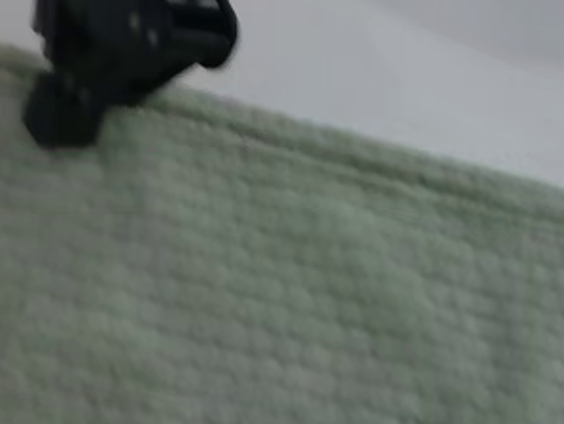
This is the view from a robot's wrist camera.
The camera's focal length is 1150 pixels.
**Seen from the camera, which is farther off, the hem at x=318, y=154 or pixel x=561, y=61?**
pixel x=561, y=61

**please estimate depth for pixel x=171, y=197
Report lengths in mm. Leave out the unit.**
352

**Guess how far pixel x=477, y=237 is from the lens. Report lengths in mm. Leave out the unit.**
367

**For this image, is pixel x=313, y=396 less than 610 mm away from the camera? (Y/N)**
Y

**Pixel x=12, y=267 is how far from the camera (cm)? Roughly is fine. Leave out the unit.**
33

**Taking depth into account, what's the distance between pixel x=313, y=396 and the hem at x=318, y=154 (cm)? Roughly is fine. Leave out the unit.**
9

